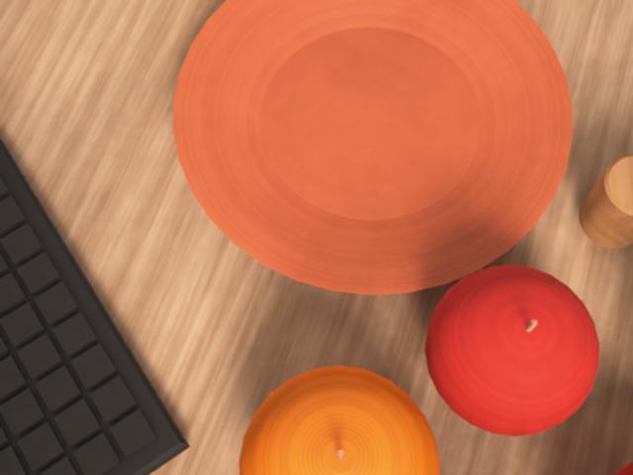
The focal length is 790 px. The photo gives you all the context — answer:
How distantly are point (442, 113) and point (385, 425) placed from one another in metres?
0.197

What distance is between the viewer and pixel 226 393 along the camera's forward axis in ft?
1.272

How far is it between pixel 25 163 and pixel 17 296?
84 millimetres

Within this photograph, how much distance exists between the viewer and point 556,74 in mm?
430

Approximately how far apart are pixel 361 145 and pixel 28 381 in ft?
0.682

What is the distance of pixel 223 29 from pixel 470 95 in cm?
14.4

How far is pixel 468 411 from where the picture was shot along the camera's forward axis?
34.0cm

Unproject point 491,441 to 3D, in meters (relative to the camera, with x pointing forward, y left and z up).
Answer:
(0.378, -0.083, -0.097)

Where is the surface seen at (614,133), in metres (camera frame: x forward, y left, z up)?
(0.437, -0.165, 0.058)

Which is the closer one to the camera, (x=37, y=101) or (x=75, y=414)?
(x=75, y=414)

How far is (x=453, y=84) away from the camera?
17.54 inches

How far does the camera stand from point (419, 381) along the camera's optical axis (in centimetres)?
38.9

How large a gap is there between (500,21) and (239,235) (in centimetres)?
19.3

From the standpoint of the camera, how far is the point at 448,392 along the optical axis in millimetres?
343

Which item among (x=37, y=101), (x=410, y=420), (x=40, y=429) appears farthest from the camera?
(x=37, y=101)

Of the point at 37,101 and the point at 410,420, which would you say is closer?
the point at 410,420

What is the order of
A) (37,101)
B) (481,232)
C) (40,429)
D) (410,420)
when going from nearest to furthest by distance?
(410,420) < (40,429) < (481,232) < (37,101)

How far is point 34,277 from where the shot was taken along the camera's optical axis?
1.290ft

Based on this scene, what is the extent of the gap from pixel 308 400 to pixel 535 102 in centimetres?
21.6

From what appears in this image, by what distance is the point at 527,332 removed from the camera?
12.80 inches

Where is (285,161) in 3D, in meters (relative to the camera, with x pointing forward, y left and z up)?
(0.429, 0.017, 0.041)

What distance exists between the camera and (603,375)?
388 mm

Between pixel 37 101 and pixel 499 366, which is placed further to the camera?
pixel 37 101
